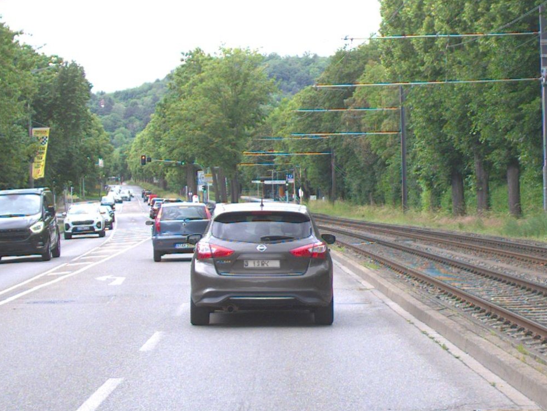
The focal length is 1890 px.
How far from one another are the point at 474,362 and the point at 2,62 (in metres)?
55.3

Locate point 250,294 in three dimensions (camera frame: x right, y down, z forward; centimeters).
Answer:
(-27, 104, 2212)

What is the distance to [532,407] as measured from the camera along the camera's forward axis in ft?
46.0

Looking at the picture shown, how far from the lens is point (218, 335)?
2161 cm

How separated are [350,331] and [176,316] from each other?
147 inches

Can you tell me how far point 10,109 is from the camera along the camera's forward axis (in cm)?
7608

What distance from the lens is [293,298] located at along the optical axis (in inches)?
871

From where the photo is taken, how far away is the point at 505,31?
7404 cm

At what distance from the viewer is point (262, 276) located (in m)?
22.2

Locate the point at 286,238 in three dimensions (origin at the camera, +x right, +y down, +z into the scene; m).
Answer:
(0.16, 0.39, 22.27)

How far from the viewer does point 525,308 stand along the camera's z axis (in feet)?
92.7

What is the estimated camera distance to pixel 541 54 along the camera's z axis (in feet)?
239

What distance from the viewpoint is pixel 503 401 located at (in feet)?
47.4

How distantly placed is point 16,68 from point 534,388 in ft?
192

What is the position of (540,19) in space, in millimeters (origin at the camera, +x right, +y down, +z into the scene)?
(10280, -7141, 72855)

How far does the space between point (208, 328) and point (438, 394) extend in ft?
26.3
